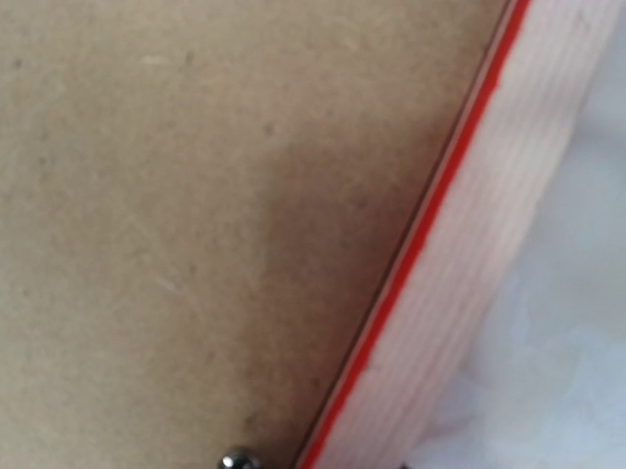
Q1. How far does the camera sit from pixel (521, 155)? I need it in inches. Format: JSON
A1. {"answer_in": 3.0}

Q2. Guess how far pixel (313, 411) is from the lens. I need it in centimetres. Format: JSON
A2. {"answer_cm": 9.7}

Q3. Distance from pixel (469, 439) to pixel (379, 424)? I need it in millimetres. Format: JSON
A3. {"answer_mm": 30}

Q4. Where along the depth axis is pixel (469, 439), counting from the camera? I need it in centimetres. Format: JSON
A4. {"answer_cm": 10.3}

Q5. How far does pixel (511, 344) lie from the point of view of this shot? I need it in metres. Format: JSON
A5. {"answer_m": 0.098}

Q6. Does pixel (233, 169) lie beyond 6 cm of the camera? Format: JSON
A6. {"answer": true}

